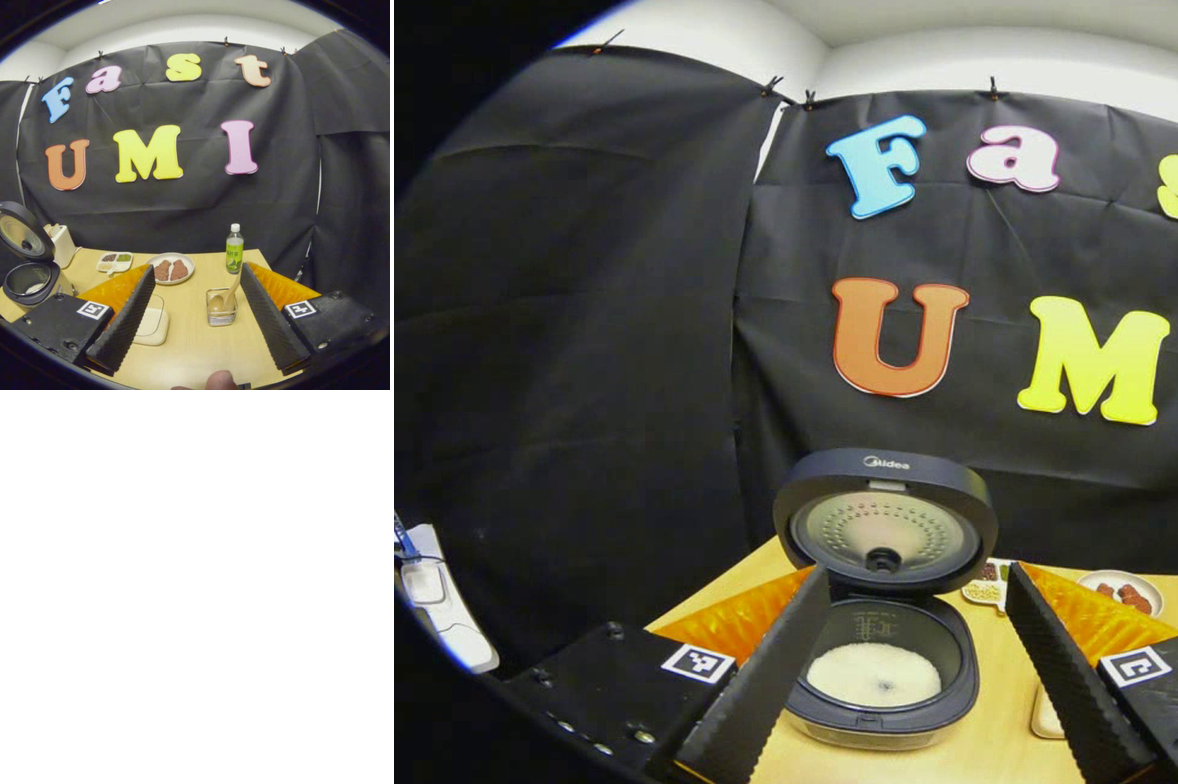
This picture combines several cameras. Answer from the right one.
Query: The surface at (1002, 437) is how far from the camera, in cm? Round it.
Result: Approximately 72 cm
Query: How much larger is the depth of the surface at (1096, 513) than that of the rice cooker seen at (884, 644), in cm? Round it.
Result: Approximately 21 cm
Query: Estimate depth: the surface at (627, 535). In cm, please. Round it.
Result: Approximately 85 cm
Query: Taking depth into account, what's the distance between the surface at (1029, 445) and the rice cooker seen at (884, 644), in cm? Round it.
Result: Approximately 57 cm
Query: quick q: the surface at (870, 453) under 20 cm from the cam?
Result: No
